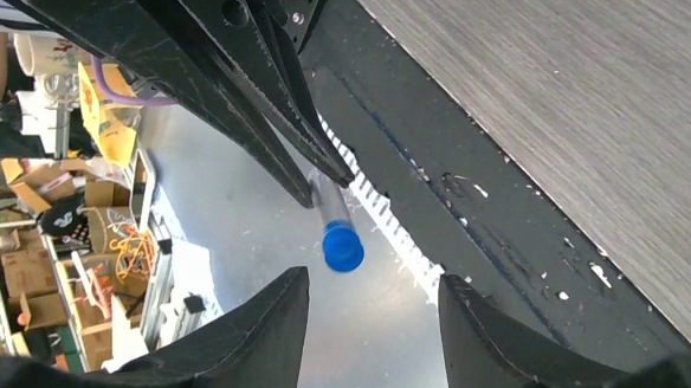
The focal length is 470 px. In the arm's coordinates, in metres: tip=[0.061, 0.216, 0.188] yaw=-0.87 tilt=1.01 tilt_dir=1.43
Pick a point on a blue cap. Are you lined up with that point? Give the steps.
Blue cap: at (341, 249)
Going straight down, the gripper lands at: (597, 215)
Error right in the picture ≈ -0.005 m
Error up in the picture ≈ 0.010 m, after correcting for the viewing angle (in raw pixels, the point is below the landing spot)
Picture right, in the arm's axes = (cos(yaw), sin(yaw)) = (cos(-0.87), sin(-0.87)) = (0.645, -0.764)
Picture up, in the arm's axes = (-sin(yaw), cos(yaw)) = (0.764, 0.645)
Move = error right × picture right + error up × picture up = -0.005 × (0.645, -0.764) + 0.010 × (0.764, 0.645) = (0.004, 0.010) m
New position = tip + move = (0.061, 0.216) + (0.004, 0.010) = (0.065, 0.226) m
Length of the move = √(0.004² + 0.010²) = 0.011 m
Lined up (within 0.02 m)? 0.011 < 0.02, so yes
